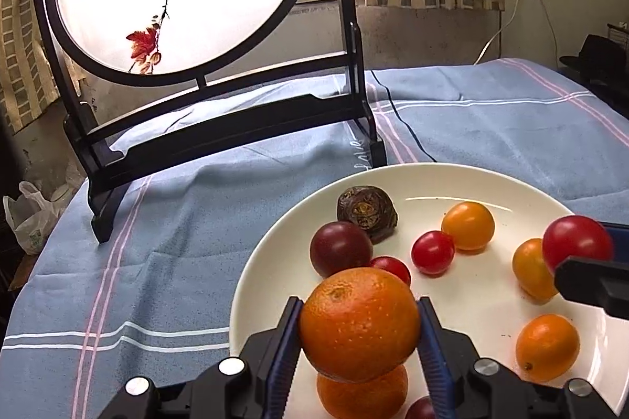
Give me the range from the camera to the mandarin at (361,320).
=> It's roughly 9.7 cm from the lens.
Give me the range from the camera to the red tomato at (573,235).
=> It's roughly 10.4 cm from the lens.
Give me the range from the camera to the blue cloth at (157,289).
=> It's roughly 23.0 cm from the lens.
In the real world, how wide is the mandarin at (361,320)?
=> Roughly 4.1 cm.
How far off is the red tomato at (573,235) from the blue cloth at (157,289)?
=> Around 28.6 cm.
